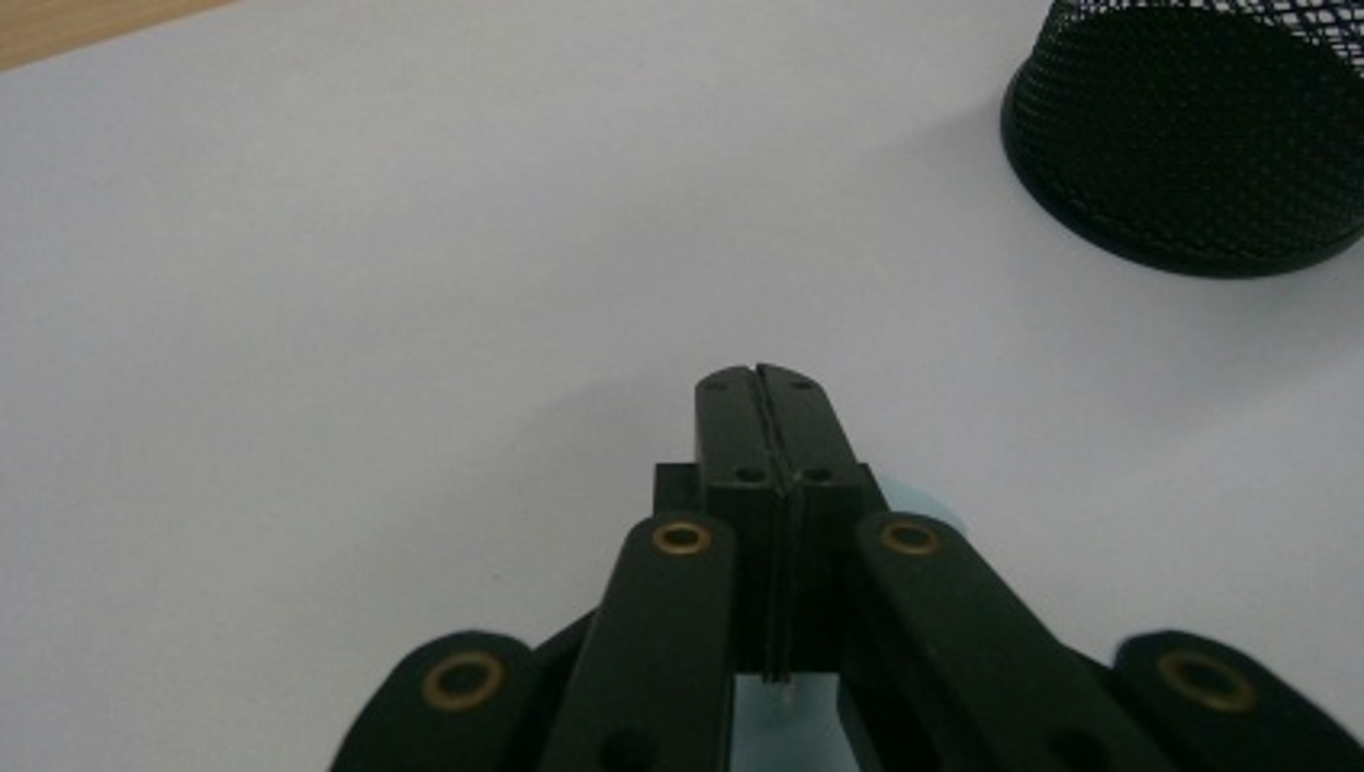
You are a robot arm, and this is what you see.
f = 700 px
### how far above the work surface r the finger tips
The drop is 2.4 centimetres.

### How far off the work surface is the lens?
It's 12.9 centimetres up.

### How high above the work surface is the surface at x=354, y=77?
Its height is 0.0 centimetres.

